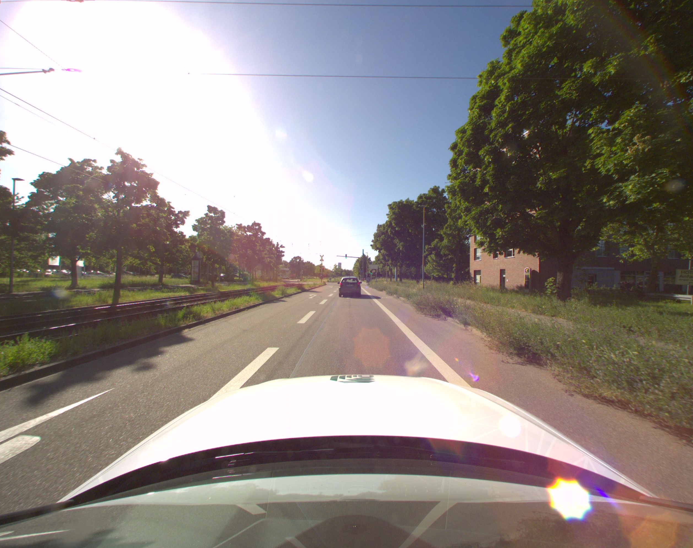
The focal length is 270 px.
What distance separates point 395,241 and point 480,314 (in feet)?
84.4

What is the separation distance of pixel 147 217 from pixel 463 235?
23.5 meters

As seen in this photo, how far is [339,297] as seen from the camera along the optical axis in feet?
64.5

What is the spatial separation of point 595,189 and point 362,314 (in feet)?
29.9

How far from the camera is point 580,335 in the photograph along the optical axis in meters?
4.34

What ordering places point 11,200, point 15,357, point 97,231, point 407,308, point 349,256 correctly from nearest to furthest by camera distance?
point 15,357
point 407,308
point 97,231
point 11,200
point 349,256

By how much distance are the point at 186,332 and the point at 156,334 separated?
759 millimetres

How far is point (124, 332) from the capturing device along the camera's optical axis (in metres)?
6.41

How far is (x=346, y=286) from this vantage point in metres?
19.0

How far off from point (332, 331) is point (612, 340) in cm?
567

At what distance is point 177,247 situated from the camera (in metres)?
42.8

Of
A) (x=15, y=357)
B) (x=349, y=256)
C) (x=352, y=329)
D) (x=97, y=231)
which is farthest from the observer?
(x=349, y=256)

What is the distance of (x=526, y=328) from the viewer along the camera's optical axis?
4.90m

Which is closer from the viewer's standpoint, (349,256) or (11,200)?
(11,200)

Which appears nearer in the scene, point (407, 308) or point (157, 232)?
point (407, 308)

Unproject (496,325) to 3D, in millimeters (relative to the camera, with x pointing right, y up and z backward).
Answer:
(3067, -1044, -5403)

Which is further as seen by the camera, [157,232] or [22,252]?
[22,252]

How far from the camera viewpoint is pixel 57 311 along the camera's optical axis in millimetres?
11515

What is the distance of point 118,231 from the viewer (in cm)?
1642

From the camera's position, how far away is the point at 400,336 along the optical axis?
259 inches

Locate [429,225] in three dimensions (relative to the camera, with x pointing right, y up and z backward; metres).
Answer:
(9.69, 5.57, -30.82)

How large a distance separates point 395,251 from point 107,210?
26.9 metres

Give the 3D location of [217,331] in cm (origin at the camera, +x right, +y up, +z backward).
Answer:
(-354, -156, -734)
